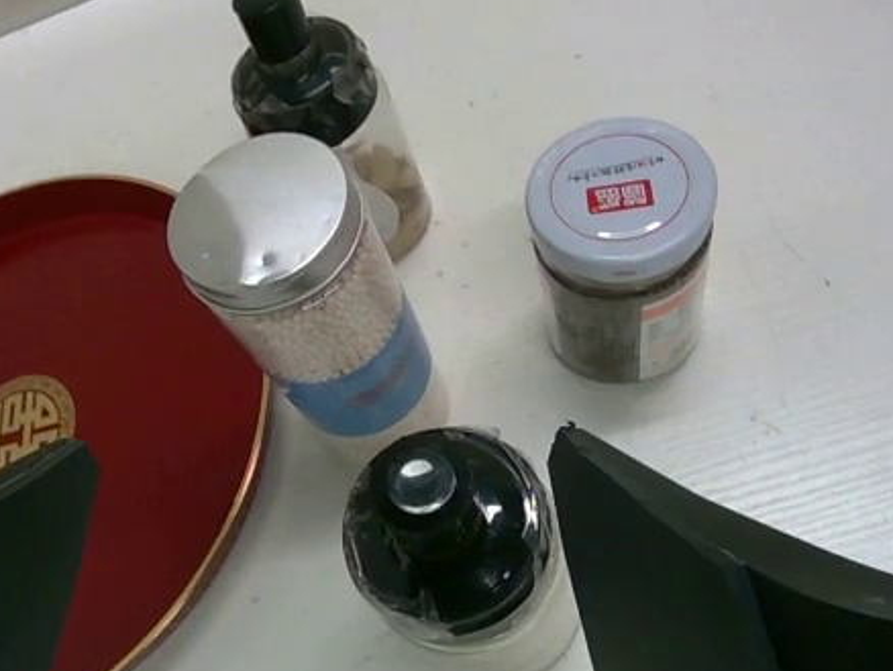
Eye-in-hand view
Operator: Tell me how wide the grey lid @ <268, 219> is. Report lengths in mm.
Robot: ~55 mm.
